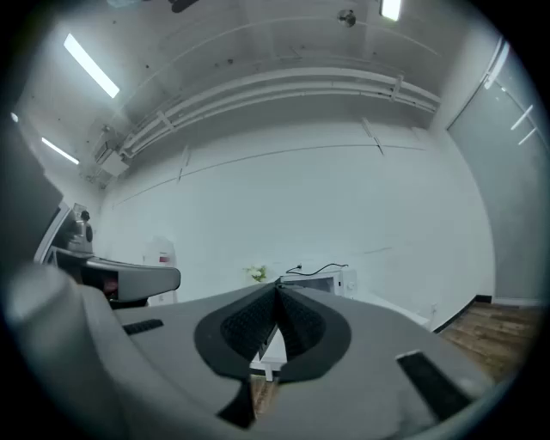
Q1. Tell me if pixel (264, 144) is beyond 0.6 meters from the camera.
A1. yes

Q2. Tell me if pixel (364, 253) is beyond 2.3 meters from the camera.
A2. no

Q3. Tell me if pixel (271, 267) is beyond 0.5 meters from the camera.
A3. yes

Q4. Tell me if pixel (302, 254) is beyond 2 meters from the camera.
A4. no

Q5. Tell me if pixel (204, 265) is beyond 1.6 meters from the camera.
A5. no

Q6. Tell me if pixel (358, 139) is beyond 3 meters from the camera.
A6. no

